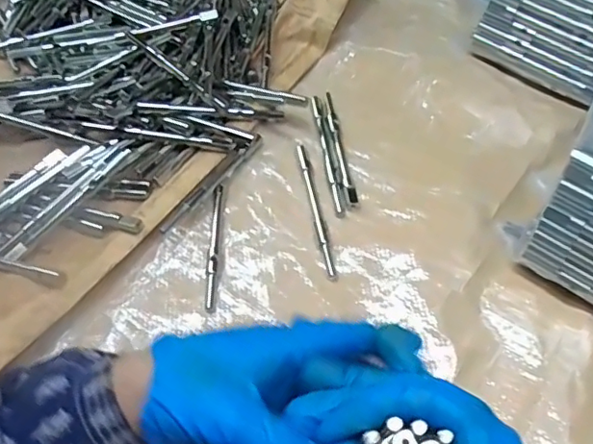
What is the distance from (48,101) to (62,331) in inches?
7.45

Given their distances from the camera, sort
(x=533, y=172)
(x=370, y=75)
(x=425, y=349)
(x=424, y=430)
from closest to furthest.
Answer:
(x=424, y=430) → (x=425, y=349) → (x=533, y=172) → (x=370, y=75)

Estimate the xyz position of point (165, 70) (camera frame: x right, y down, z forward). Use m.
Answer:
(-0.106, -0.123, 0.456)

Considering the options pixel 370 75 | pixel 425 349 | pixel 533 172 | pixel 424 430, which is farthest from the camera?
pixel 370 75

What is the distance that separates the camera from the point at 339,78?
0.477 m

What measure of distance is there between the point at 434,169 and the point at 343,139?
0.246 ft

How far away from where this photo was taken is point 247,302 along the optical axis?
376 millimetres

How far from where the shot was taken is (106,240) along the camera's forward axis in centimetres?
39.2

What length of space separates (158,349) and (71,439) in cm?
5.6

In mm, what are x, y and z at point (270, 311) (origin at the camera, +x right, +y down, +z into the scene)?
(-17, 59, 371)

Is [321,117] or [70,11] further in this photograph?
[70,11]

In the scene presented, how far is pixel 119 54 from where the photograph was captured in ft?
1.554

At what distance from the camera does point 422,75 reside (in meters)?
0.466

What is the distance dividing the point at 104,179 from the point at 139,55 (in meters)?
0.126

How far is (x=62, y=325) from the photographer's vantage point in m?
0.360

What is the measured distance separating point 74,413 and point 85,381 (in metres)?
0.016

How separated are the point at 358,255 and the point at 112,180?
188 millimetres

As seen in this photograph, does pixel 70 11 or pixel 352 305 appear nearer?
pixel 352 305

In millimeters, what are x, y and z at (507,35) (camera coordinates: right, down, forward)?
(171, -152, 457)

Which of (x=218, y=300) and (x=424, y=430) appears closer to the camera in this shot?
(x=424, y=430)

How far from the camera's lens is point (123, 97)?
1.401 feet

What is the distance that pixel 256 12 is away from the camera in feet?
1.720

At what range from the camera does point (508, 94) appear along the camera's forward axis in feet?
1.494
